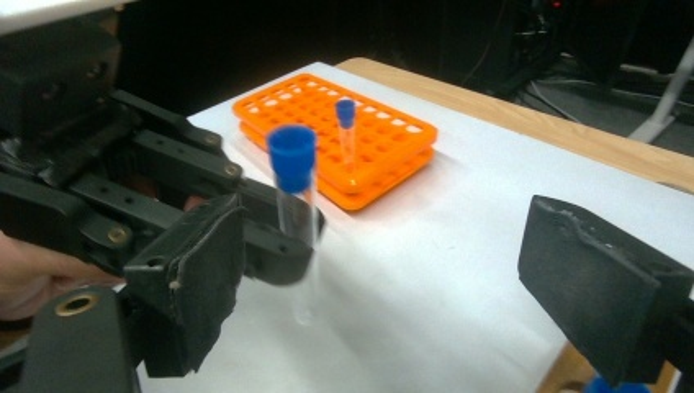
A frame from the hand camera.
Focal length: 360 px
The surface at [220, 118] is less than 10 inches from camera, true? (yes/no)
No.
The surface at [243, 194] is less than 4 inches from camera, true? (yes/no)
No.
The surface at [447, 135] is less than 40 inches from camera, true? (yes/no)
Yes.
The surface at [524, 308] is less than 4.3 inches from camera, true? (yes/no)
No.
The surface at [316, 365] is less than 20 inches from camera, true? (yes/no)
Yes.
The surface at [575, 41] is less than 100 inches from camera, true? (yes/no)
Yes.
